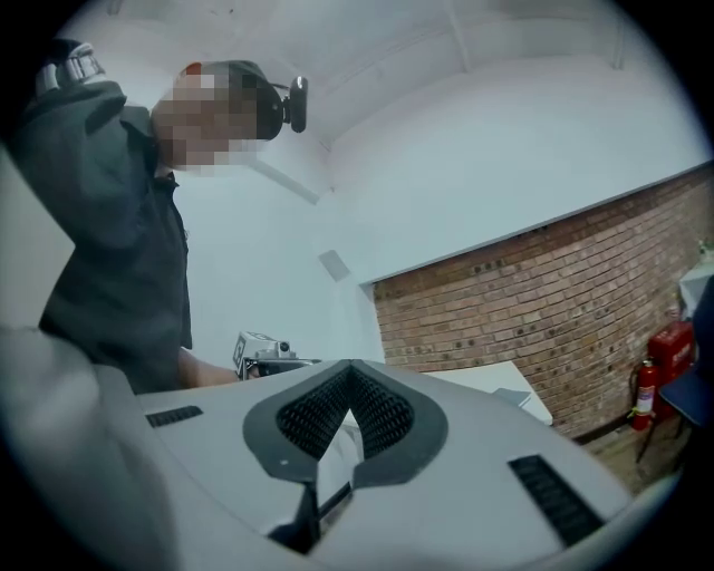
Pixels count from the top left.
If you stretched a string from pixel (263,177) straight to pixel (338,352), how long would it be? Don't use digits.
One hundred twenty-six centimetres.
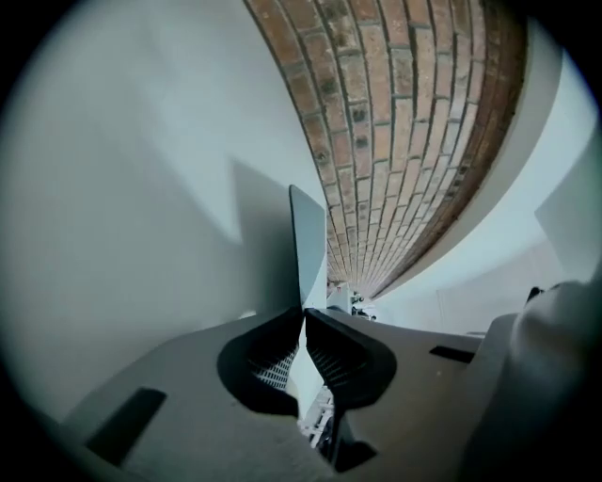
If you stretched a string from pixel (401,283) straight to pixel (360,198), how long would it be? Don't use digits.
One hundred fifty-four centimetres.
